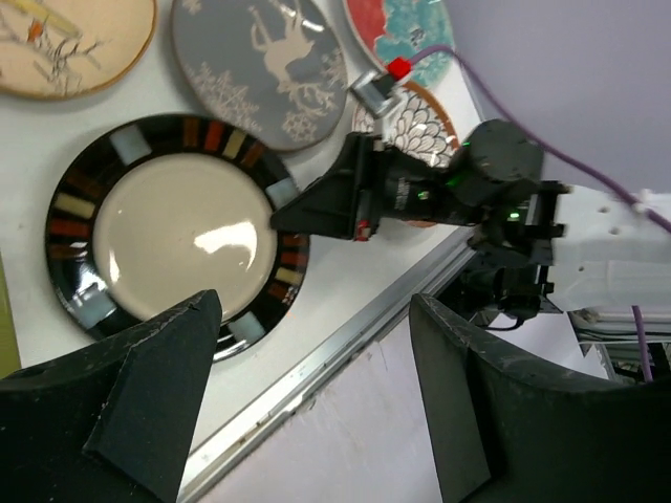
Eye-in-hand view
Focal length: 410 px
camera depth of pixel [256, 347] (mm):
431
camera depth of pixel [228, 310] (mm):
404
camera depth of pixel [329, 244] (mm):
498
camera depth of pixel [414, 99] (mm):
578
